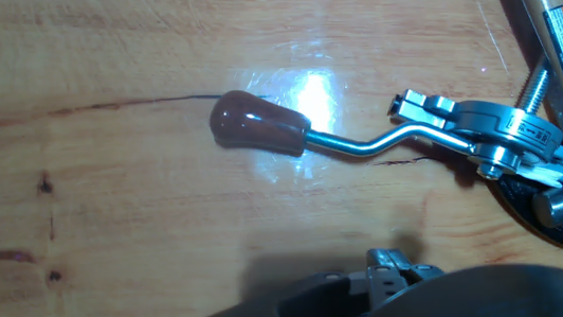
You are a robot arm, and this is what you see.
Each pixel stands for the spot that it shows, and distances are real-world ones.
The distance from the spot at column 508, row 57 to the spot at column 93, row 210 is 373 mm.
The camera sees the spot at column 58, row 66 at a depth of 409 mm.
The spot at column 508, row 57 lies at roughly 405 mm from the camera.
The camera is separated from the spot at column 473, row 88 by 405 mm.
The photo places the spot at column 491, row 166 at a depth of 343 mm.
